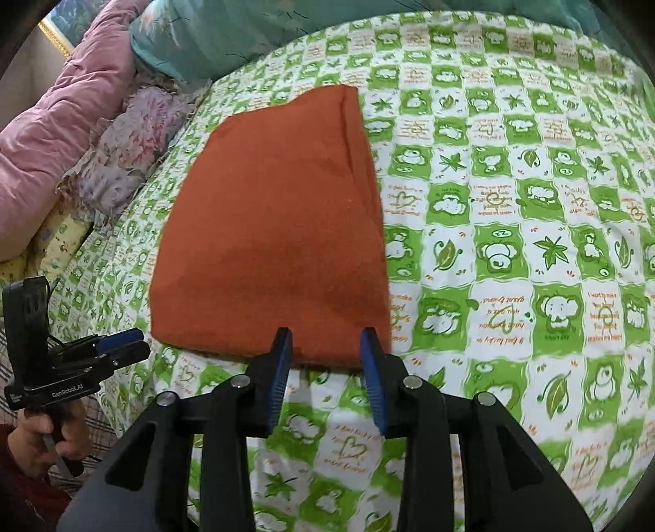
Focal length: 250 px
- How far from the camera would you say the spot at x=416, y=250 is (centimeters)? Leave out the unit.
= 17.6
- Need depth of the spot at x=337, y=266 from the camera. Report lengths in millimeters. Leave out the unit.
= 143
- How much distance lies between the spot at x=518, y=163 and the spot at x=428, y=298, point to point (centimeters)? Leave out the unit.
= 14.8
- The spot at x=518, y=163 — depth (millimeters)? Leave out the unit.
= 155
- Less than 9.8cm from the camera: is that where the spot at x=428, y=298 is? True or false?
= false
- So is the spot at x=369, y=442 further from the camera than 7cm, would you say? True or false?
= true
